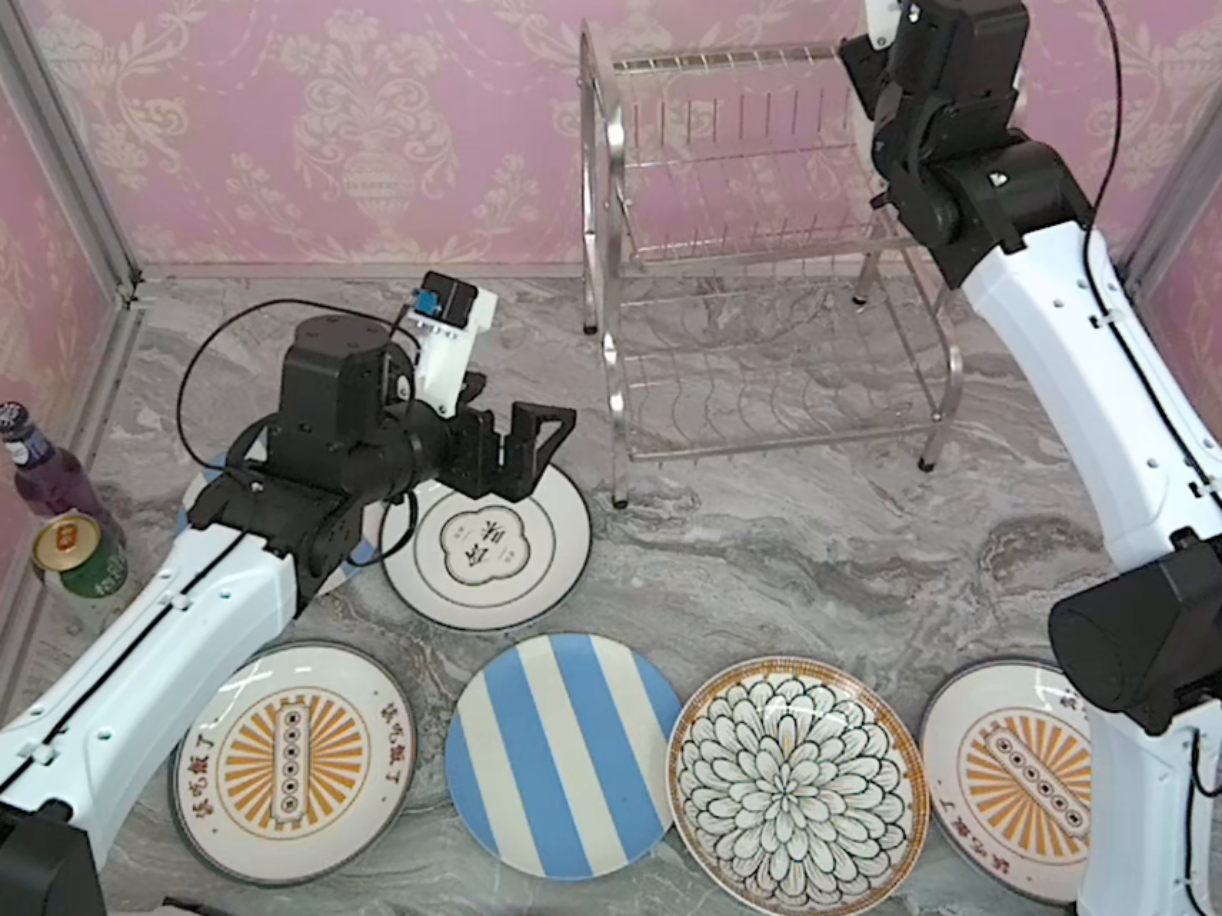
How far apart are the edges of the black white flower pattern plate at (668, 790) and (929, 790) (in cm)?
20.5
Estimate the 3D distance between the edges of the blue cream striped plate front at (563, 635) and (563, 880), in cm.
19.7
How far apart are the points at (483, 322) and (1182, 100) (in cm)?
82.1
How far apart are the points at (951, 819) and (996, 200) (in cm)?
51.7
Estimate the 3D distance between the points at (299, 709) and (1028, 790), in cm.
60.5
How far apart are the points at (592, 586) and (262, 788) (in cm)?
32.6
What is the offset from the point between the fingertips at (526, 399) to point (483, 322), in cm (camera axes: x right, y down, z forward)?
-2.5, -5.5, -8.9
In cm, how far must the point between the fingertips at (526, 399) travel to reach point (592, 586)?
24.6
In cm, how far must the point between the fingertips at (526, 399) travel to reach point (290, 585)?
28.1
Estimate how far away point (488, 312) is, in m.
0.731
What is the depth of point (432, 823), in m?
0.850
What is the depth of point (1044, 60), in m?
1.055
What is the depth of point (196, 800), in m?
0.849
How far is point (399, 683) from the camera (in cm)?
90.8
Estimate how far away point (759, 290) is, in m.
1.225
